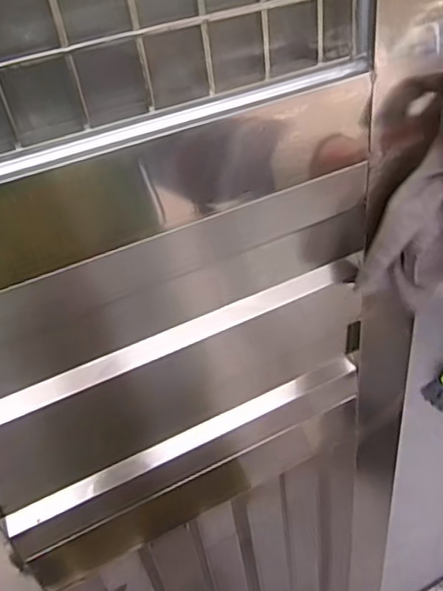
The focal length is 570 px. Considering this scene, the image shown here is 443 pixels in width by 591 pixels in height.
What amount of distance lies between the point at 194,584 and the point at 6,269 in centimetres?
45.1

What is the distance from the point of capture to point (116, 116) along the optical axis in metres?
0.393

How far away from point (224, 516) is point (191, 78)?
510mm

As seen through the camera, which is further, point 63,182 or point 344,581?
point 344,581

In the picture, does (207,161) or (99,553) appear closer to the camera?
(207,161)

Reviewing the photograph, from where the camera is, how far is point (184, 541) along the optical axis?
0.666m

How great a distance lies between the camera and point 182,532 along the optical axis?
662 millimetres

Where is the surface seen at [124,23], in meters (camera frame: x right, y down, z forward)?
(-0.059, -0.168, 0.352)

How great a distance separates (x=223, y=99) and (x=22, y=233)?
1.189ft

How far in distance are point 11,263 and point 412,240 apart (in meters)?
0.449

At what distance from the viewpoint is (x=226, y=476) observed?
1117 mm

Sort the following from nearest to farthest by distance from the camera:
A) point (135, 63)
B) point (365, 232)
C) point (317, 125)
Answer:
point (135, 63), point (365, 232), point (317, 125)

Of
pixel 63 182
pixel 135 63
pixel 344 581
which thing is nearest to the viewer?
pixel 135 63

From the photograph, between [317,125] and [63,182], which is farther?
[63,182]

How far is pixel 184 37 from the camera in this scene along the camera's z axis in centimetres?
37.5

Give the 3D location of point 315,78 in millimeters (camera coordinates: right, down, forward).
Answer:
(70, -161, 420)

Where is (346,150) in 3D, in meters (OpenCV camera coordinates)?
(0.125, -0.144, 0.562)

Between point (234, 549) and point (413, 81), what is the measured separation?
587 millimetres

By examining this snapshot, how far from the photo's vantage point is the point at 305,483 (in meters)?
0.755

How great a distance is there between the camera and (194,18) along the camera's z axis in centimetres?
36.7

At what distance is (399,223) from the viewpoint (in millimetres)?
487

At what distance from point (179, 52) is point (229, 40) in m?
0.036

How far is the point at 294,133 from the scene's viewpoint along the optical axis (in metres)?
0.644
